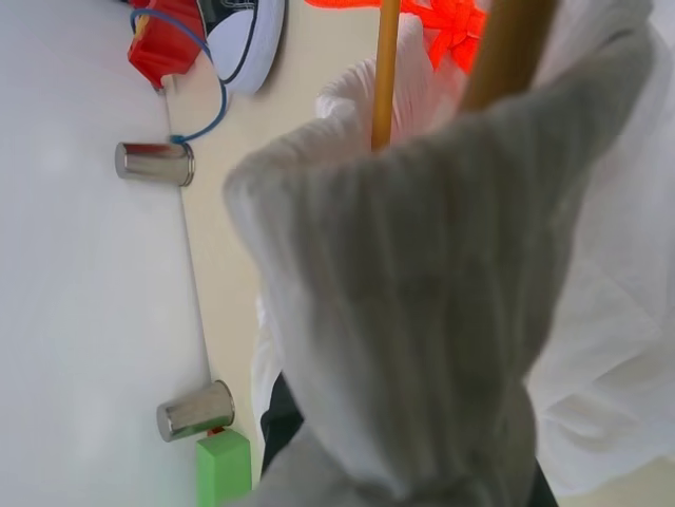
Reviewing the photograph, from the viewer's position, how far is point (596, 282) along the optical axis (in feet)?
0.69

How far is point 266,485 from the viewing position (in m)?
0.08

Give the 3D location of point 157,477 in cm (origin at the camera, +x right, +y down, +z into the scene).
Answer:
(-22.8, 28.2, 52.2)

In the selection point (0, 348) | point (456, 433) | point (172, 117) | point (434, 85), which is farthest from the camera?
point (172, 117)

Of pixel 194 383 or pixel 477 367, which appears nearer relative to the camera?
pixel 477 367

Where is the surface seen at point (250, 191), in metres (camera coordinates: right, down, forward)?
(-0.017, -0.013, 0.081)

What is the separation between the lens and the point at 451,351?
82mm

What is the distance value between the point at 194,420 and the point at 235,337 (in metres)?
0.12

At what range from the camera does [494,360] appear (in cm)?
8.5

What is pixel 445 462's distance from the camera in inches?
3.10

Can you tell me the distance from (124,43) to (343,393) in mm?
695

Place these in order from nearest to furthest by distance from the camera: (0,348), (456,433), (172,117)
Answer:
(456,433) → (0,348) → (172,117)

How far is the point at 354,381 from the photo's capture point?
0.08m

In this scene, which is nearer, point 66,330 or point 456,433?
point 456,433

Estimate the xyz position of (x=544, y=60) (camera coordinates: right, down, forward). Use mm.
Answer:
(56, -53, 112)

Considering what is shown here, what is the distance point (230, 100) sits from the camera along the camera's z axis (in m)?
0.48

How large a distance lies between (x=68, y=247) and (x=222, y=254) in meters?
0.19

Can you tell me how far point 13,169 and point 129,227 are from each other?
143 millimetres

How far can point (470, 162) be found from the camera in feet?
0.27

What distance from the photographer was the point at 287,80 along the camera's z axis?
0.40 m

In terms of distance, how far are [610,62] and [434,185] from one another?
2.48 inches

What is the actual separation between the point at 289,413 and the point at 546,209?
0.239 ft

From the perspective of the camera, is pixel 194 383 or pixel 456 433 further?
pixel 194 383
